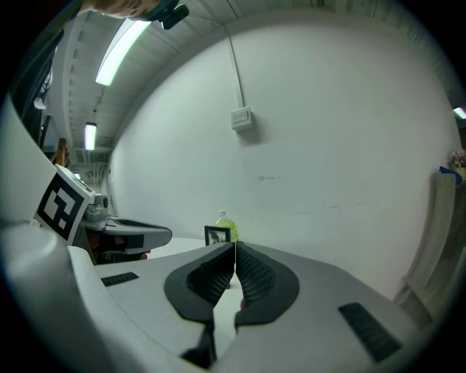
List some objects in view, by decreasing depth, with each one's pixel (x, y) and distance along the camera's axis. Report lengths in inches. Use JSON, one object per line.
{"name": "yellow-green liquid bottle", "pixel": [224, 221], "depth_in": 17.2}
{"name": "black picture frame", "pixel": [208, 229], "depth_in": 16.6}
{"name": "white wall switch", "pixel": [241, 119], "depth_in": 16.5}

